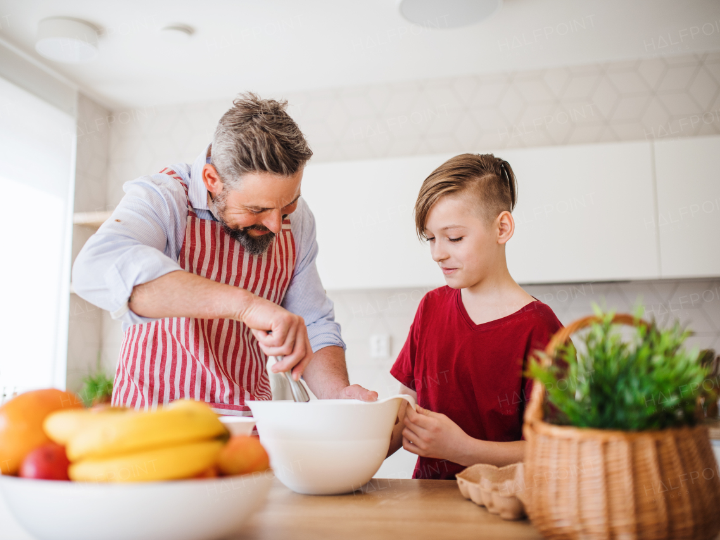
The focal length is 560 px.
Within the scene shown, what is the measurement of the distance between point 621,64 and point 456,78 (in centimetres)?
79

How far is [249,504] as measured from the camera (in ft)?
1.71

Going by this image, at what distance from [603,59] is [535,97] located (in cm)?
35

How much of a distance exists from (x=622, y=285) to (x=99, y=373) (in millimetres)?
2598

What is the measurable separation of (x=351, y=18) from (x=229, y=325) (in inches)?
63.8

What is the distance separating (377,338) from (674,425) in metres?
2.29

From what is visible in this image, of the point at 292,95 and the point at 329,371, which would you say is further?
the point at 292,95

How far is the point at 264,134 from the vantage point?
3.61ft

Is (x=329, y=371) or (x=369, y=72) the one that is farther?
(x=369, y=72)

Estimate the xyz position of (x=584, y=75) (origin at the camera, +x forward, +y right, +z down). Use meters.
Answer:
(2.77, 1.09, -0.95)

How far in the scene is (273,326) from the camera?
84cm

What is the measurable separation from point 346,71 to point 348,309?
120 cm

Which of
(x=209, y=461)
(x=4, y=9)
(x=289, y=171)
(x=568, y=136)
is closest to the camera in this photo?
(x=209, y=461)

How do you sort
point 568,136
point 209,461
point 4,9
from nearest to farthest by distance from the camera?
point 209,461
point 4,9
point 568,136

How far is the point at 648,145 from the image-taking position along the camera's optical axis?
234 centimetres

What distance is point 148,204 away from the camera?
1097 mm

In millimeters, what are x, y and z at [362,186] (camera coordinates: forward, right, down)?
(2552, 11, -380)

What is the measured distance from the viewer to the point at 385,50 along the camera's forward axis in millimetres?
2605

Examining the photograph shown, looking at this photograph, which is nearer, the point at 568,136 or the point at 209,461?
the point at 209,461

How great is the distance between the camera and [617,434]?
1.61ft

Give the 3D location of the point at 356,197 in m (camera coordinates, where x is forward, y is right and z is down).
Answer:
(2.55, -0.02, -0.33)

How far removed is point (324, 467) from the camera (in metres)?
0.72

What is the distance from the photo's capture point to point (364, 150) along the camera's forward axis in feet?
9.60
